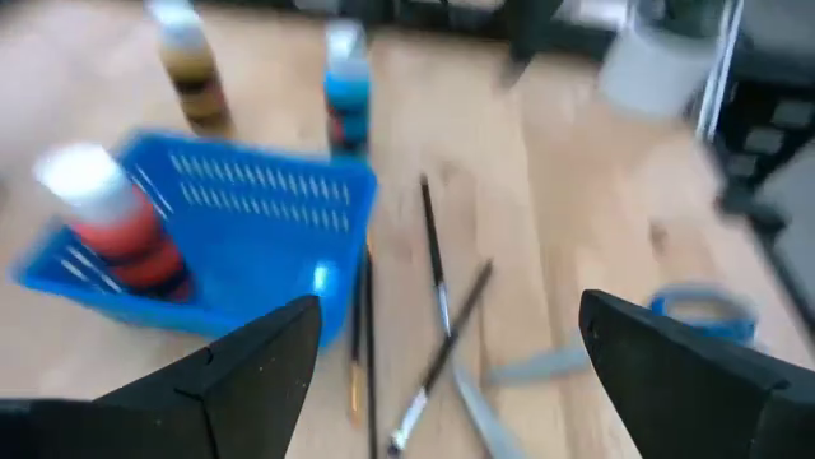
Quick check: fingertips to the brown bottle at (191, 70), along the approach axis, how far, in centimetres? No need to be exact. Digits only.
21
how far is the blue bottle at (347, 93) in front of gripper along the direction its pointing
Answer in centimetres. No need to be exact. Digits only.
20
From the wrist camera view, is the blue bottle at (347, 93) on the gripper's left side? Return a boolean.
True
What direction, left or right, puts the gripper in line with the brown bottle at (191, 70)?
left
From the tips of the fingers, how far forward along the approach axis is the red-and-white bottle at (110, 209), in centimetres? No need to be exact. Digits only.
8
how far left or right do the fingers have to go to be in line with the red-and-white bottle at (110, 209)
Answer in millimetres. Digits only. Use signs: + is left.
144
